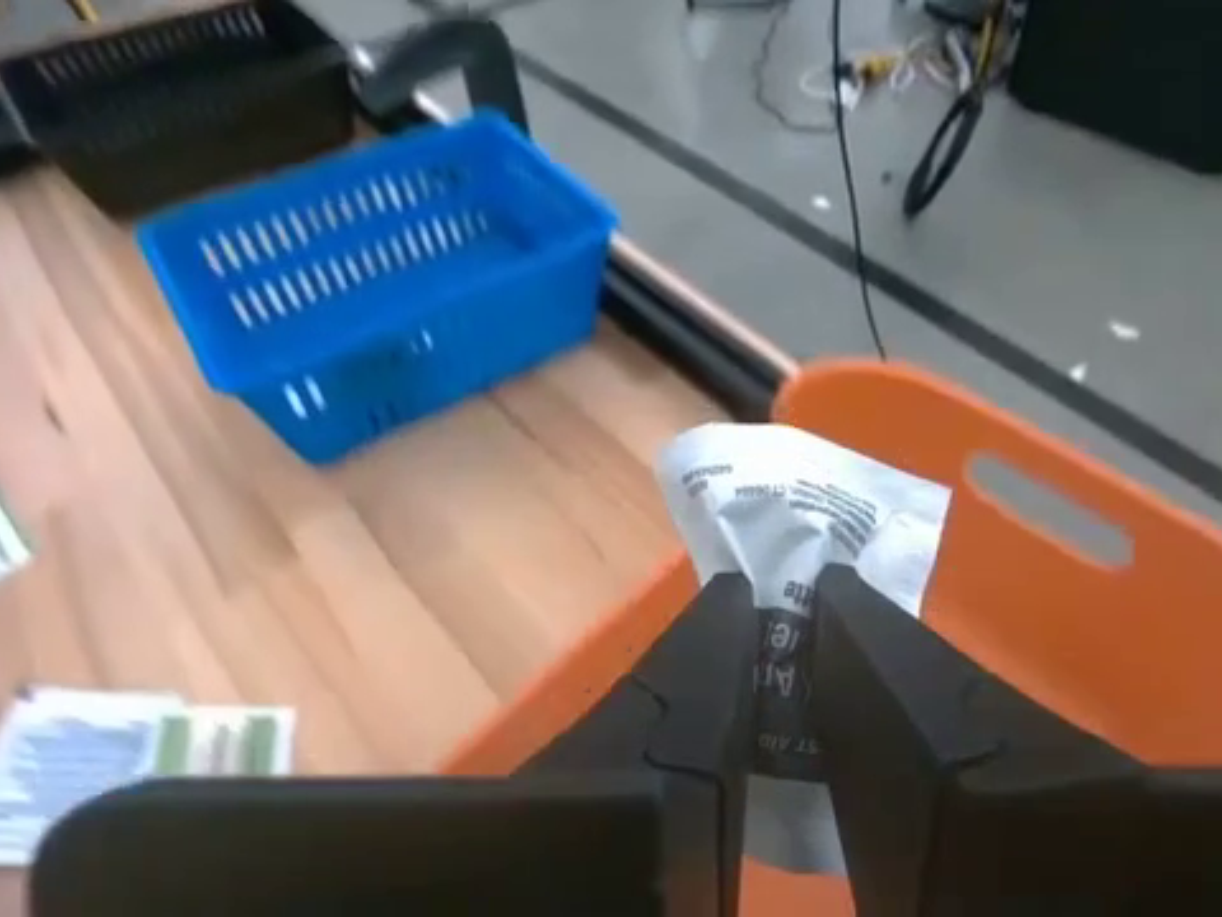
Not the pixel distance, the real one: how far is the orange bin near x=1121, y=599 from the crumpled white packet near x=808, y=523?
141 millimeters.
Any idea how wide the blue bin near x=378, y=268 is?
151 millimeters.
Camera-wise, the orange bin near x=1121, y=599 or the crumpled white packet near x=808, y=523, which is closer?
The crumpled white packet.
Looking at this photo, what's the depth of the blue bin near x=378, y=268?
370 millimeters.
